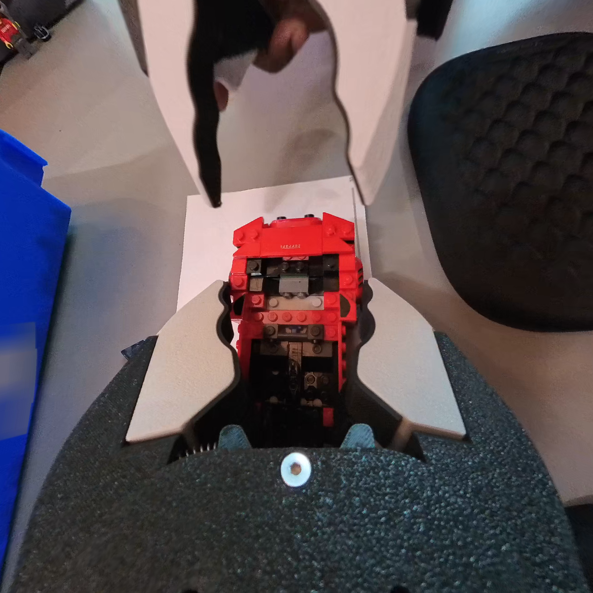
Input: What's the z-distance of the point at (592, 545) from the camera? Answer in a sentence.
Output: The distance from the camera to the point at (592, 545) is 96mm.
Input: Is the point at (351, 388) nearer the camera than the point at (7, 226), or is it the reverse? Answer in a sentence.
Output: Of the point at (351, 388) and the point at (7, 226), the shallower in depth is the point at (351, 388).
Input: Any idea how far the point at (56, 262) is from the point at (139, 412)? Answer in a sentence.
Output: distance from the point at (56, 262) to the point at (139, 412) is roughly 189mm
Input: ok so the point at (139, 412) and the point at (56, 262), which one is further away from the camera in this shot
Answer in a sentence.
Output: Looking at the point at (139, 412) and the point at (56, 262), the one further back is the point at (56, 262).
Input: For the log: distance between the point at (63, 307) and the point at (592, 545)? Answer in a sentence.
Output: The estimated distance from the point at (592, 545) to the point at (63, 307) is 313mm.
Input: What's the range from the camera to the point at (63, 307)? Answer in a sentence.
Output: The photo places the point at (63, 307) at a depth of 185mm.
